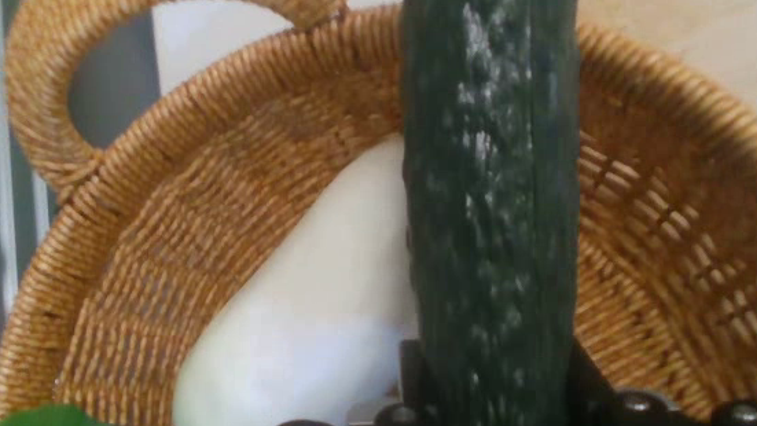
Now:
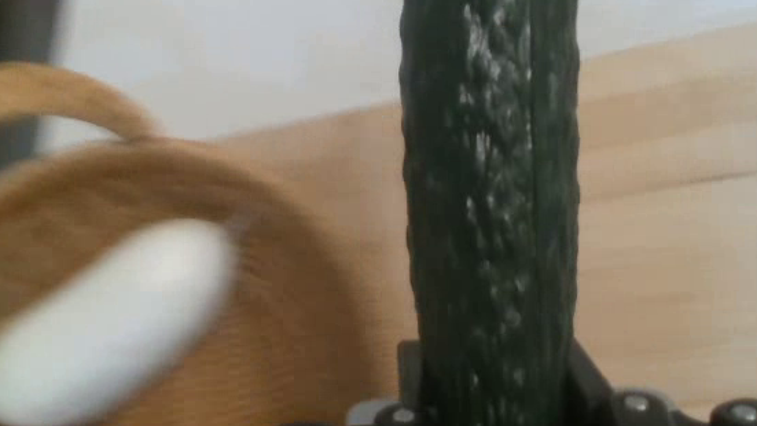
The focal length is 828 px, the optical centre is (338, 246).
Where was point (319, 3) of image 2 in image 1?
out of view
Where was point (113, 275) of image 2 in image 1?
[328, 228]
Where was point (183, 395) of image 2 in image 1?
hidden
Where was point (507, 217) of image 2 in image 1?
moved
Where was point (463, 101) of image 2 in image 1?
moved
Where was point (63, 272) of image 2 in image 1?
[240, 247]
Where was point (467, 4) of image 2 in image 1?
moved
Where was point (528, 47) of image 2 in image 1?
moved
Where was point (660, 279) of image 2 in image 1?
out of view
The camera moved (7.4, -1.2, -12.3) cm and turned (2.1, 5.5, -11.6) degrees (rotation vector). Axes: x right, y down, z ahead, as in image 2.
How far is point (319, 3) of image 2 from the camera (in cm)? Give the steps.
Match in image 1: out of view, so can't triangulate
Depth by eye: about 46.0 cm
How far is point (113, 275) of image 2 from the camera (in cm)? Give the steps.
Match in image 1: (328, 228)
Lens distortion: small
Without the rotation = (328, 228) rotated by (-2.1, -5.5, 11.6) degrees = (249, 248)
Disparity in x = 249 - 113 = 136 px
Pixels from centre = 249 - 338 = -89 px
Depth = (focal length * move right - pixels from centre * move ahead) / disparity = (828 * 7.4 - (-89) * (-12.3)) / 136 = (6127.2 - 1094.7) / 136 = 5032.5 / 136 = 37.0 cm
